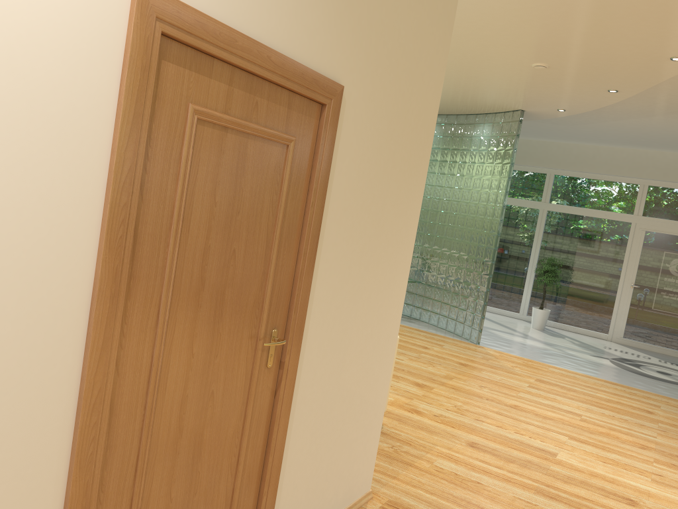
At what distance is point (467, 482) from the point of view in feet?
12.6

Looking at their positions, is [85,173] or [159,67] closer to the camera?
[85,173]

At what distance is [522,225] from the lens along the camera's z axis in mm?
11660

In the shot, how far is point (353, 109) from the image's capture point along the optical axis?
2.47 meters

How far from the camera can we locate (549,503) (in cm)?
375

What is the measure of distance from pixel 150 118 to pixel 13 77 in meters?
0.39

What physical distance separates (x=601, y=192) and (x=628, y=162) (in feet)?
2.28

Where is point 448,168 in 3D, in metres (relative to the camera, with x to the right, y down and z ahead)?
(1.74, -1.38, 9.35)

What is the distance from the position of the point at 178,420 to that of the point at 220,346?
0.28m

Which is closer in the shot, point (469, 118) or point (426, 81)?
point (426, 81)

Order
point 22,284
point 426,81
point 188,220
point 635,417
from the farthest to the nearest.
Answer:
1. point 635,417
2. point 426,81
3. point 188,220
4. point 22,284

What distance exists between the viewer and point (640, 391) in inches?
285

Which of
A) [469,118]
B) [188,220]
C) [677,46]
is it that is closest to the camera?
[188,220]

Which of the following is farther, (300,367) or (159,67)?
(300,367)

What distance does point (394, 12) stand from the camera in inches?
103

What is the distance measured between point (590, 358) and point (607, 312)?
8.03 feet

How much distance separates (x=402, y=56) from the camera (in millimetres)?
2759

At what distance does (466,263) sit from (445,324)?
103 centimetres

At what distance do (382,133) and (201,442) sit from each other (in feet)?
5.09

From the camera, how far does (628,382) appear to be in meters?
7.64

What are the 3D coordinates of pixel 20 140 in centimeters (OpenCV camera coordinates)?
(-70, -25, 130)

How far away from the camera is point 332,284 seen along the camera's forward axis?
2.59 meters

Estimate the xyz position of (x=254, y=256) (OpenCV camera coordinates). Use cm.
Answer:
(-30, 1, 210)
